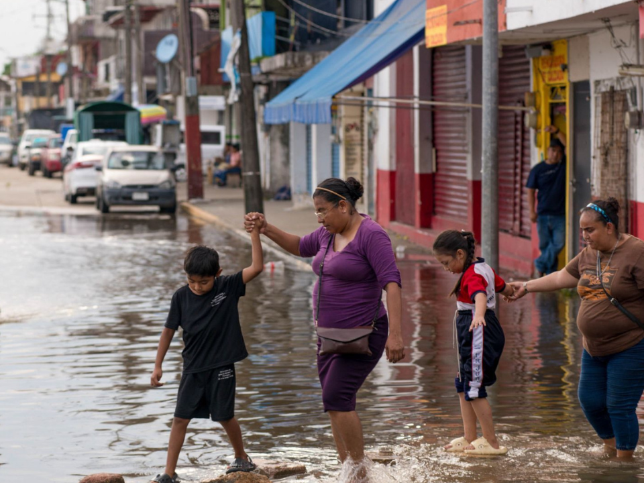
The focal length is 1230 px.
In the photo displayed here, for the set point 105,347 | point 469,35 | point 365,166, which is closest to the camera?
point 105,347

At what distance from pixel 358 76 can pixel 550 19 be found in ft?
17.5

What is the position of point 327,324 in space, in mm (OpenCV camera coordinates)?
(25, 419, 6199)

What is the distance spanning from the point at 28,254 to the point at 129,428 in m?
12.2

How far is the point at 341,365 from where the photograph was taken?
6223 mm

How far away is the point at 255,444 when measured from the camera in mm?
7417

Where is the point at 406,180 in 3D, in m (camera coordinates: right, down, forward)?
(1.52, -1.10, 22.01)

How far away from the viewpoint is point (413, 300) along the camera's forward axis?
13949 mm

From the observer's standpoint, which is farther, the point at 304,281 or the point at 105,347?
the point at 304,281

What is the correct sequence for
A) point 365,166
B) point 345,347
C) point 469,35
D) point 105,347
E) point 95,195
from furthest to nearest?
point 95,195, point 365,166, point 469,35, point 105,347, point 345,347

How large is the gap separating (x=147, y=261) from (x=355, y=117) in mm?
9217

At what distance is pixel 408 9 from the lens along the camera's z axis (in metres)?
20.2

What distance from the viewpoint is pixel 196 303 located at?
6.47 meters

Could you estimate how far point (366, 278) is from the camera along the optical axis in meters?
6.18

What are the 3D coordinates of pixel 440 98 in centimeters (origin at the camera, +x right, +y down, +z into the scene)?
(200, -241, 2066)

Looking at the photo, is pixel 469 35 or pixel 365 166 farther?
pixel 365 166

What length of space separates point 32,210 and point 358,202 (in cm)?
890

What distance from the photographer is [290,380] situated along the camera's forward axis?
935 cm

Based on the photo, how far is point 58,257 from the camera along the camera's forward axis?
19.0 m

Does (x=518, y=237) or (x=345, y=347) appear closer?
(x=345, y=347)

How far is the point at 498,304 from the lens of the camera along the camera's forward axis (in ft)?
44.3

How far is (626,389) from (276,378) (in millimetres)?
3606

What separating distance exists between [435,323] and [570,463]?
17.9 feet
